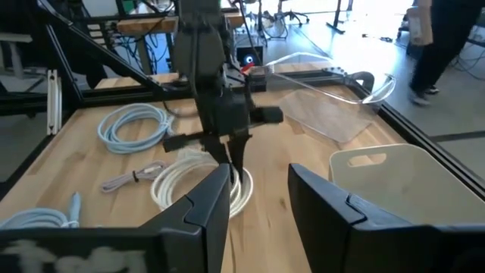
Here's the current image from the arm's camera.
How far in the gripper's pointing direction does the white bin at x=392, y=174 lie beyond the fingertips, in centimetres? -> 22.7 cm
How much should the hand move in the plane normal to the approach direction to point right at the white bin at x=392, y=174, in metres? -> right: 0.215 m / down: 0.127 m
